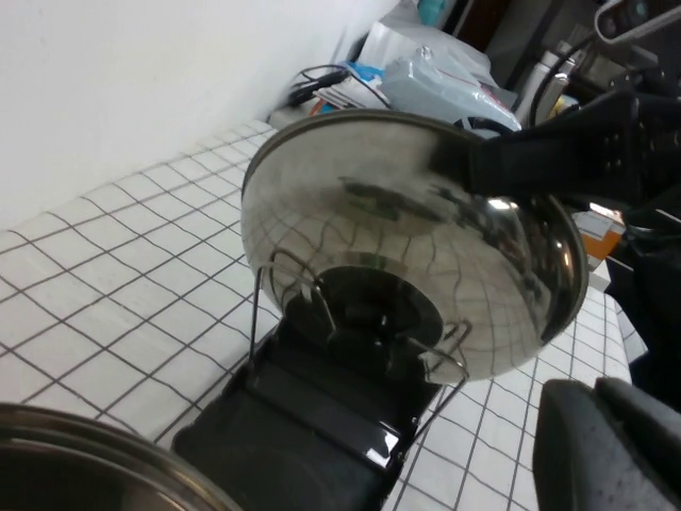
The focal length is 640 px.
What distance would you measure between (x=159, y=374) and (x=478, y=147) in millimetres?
324

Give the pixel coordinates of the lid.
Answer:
(426,234)

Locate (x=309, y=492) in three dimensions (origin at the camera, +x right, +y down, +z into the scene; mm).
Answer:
(-19, 159, 449)

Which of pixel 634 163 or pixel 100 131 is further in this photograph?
pixel 100 131

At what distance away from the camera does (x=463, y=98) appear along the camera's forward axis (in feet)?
3.623

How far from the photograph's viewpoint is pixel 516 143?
11.69 inches

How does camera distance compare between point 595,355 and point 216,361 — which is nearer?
point 216,361

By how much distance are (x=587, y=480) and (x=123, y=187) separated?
74.1 centimetres

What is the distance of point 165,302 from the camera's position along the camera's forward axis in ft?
1.954

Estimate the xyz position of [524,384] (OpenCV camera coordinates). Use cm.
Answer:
(20.8, 13.4, 71.5)

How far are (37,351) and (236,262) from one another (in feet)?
0.858

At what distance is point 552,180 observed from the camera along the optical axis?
0.291 m

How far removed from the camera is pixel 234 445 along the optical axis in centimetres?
46.6

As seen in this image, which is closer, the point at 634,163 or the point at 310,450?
the point at 634,163

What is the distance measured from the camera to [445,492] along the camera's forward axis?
1.691 feet

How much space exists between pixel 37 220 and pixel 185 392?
25.6 centimetres

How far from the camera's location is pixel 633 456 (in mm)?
84

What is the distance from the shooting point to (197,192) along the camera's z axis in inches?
32.36
